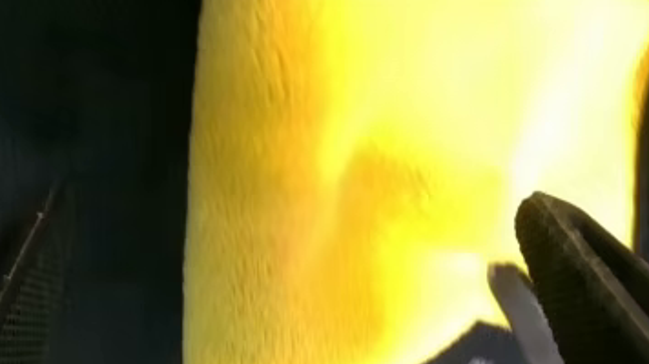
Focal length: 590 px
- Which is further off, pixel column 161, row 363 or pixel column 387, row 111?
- Pixel column 161, row 363.
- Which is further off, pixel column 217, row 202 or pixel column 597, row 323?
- Pixel column 217, row 202.
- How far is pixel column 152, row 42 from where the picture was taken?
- 5.2 inches.
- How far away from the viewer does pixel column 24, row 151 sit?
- 4.9 inches.
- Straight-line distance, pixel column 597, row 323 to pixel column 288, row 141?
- 2.7 inches.
